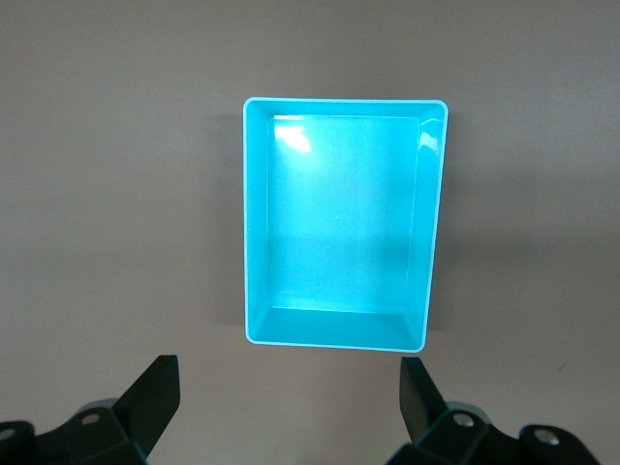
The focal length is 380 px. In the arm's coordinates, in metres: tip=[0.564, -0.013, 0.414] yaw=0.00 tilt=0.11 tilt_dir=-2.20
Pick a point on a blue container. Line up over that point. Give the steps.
Blue container: pixel (343, 173)
Spot straight below the gripper: (324, 228)
Error right in the image ≈ 0.029 m
Error up in the image ≈ 0.083 m
Image right, in the arm's axes = (cos(yaw), sin(yaw)) = (cos(0.00), sin(0.00)) = (1.000, 0.000)
Image up, in the arm's axes = (-sin(yaw), cos(yaw)) = (0.000, 1.000)
Move = error right · image right + error up · image up = 0.029 · (1.000, 0.000) + 0.083 · (0.000, 1.000) = (0.029, 0.083) m
Target = tip + move = (0.564, -0.013) + (0.029, 0.083) = (0.593, 0.070) m
Distance to move = √(0.029² + 0.083²) = 0.088 m
Lined up before moving (within 0.02 m)? 0.088 ≥ 0.02, so no
